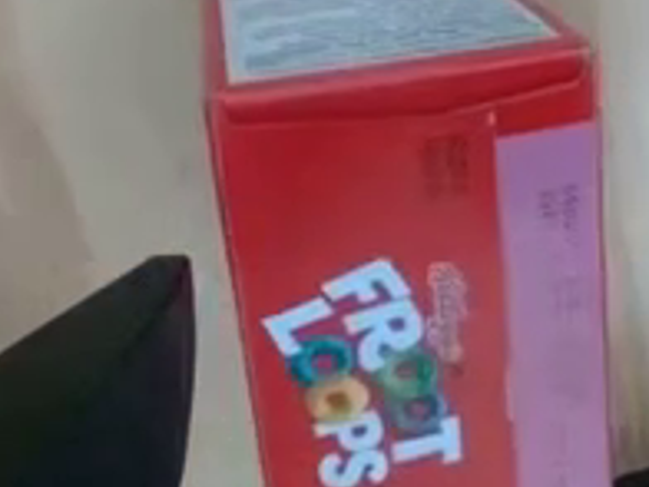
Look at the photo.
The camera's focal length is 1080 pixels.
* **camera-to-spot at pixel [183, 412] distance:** 10.7 cm
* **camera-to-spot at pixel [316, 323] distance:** 12.0 cm
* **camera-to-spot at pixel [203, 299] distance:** 25.3 cm
